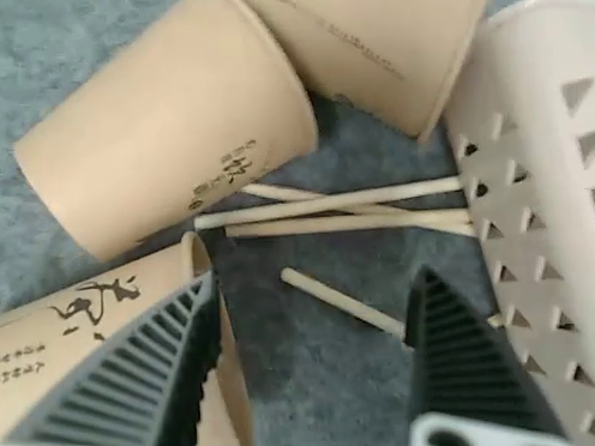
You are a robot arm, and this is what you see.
From one end to the other, the tan paper cup at (198, 110) is roughly 3.3 in.
